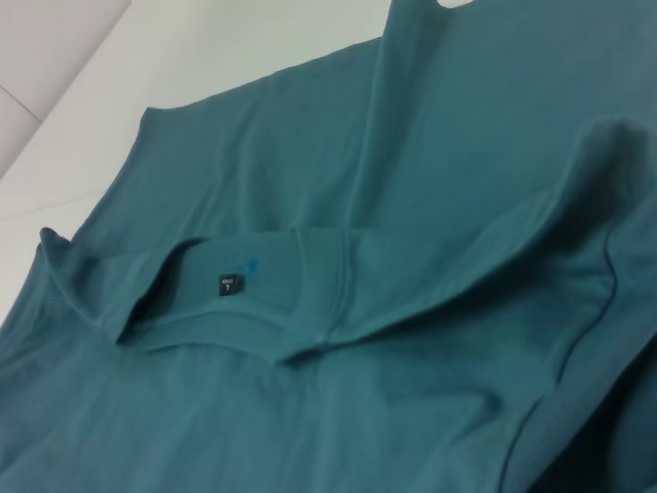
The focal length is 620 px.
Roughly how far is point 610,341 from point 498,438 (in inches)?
2.22

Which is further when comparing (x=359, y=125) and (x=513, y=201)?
(x=359, y=125)

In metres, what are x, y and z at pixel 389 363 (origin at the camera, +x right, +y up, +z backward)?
(0.026, -0.053, -0.290)

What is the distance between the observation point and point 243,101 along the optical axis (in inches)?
23.04

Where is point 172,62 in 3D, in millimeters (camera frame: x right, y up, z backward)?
(-202, 234, -783)

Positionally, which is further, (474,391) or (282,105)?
(282,105)

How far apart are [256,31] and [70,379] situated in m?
0.424

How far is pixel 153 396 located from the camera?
1.227ft

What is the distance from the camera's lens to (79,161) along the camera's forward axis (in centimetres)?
74.5

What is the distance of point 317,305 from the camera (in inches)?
13.45

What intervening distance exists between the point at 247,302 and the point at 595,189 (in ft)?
0.680

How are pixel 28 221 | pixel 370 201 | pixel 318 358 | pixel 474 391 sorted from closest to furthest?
pixel 474 391, pixel 318 358, pixel 370 201, pixel 28 221

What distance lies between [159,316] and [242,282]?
2.85 inches

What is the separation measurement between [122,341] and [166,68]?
0.456m

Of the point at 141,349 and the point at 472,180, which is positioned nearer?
the point at 472,180

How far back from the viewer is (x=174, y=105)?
0.685 m

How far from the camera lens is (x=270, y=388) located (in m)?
0.316

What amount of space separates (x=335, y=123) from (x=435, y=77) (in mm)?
83

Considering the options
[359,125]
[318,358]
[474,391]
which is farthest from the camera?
[359,125]

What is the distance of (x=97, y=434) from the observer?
0.381 metres

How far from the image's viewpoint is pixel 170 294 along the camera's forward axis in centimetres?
43.7

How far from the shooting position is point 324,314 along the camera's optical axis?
1.093 feet

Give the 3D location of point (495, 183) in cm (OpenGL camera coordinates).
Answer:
(8.6, 3.5, -33.2)
